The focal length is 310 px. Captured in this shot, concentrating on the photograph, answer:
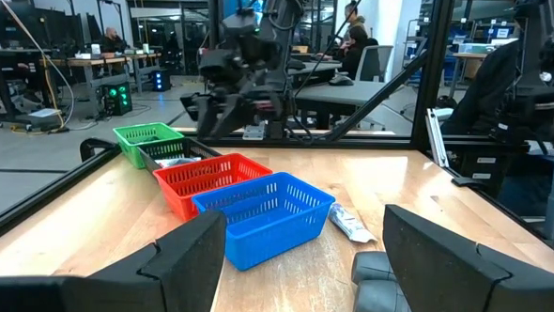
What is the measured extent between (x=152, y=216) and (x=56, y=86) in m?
4.076

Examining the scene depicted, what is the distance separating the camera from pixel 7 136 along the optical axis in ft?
10.946

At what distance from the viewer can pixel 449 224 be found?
1.427 ft

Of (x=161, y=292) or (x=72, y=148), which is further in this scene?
(x=72, y=148)

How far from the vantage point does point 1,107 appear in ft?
11.648

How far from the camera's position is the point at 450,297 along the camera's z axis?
0.070m

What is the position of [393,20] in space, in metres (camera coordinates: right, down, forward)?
(1.471, -1.707, 3.845)

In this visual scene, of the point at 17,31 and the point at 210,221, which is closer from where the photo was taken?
the point at 210,221

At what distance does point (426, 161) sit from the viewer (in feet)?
2.255

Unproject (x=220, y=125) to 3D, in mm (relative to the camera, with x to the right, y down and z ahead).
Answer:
(-88, -47, 472)

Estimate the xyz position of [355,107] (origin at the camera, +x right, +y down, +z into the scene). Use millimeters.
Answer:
(283, -174, 1102)

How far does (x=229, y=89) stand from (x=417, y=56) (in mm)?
461

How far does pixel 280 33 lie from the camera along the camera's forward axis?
0.620 meters

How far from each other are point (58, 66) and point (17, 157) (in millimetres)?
1218

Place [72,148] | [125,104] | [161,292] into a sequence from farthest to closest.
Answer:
[125,104]
[72,148]
[161,292]

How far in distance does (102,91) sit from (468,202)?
14.370 ft

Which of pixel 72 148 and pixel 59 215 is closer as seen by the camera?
pixel 59 215

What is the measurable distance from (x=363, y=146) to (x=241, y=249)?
52.1cm

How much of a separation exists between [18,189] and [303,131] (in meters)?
2.435

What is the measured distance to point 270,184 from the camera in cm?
44.8

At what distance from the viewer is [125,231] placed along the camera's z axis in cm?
40.0

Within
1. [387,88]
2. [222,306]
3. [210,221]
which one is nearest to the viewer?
[210,221]

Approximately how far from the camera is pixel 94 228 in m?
0.403
